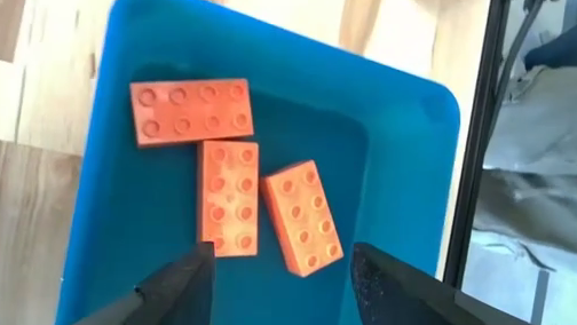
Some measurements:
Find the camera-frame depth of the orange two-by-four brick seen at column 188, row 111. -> 0.198 metres
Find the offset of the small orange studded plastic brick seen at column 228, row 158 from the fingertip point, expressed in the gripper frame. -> 0.025 metres left, 0.005 metres up, 0.104 metres forward
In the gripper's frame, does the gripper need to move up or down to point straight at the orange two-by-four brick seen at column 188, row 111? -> up
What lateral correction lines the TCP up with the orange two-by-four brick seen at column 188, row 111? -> 0.046 metres left
